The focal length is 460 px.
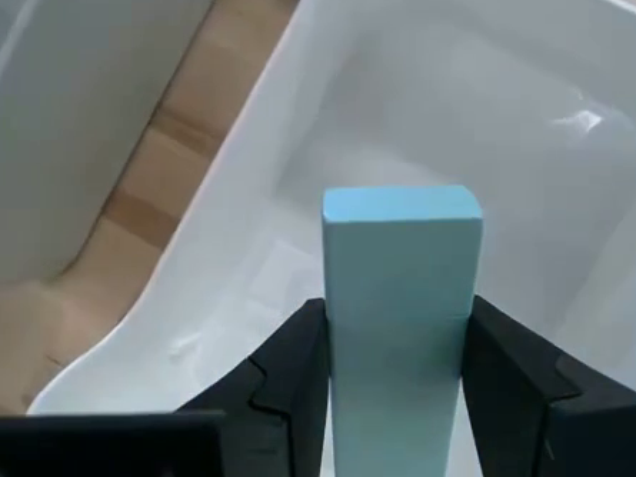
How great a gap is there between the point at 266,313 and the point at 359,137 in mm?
81

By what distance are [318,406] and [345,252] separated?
0.031m

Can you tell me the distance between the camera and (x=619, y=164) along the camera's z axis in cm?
17.1

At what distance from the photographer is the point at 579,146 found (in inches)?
6.82

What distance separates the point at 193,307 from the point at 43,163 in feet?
0.234

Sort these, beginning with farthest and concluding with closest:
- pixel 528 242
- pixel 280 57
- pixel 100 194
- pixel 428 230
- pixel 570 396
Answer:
1. pixel 100 194
2. pixel 528 242
3. pixel 280 57
4. pixel 428 230
5. pixel 570 396

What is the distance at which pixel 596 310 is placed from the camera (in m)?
0.170

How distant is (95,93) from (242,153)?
5.6 centimetres

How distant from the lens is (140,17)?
16.3cm

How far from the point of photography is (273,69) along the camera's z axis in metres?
0.141

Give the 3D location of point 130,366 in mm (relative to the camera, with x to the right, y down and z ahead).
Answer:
(-58, 40, 148)

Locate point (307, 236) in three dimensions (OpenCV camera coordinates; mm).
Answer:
(-4, -1, 191)

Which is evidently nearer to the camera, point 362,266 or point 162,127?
point 362,266

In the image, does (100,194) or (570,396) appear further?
(100,194)

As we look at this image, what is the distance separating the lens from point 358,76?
0.188 metres

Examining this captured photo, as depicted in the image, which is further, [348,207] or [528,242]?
[528,242]

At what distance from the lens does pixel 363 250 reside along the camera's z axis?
0.278 feet

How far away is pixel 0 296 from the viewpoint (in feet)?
0.713

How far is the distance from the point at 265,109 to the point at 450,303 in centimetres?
9.3

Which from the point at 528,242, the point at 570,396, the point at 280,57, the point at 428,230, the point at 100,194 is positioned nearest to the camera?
the point at 570,396

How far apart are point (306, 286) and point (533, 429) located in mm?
133

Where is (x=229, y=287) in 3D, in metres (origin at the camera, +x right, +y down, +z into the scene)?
(-0.036, 0.020, 0.195)

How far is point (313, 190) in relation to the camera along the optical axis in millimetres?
191
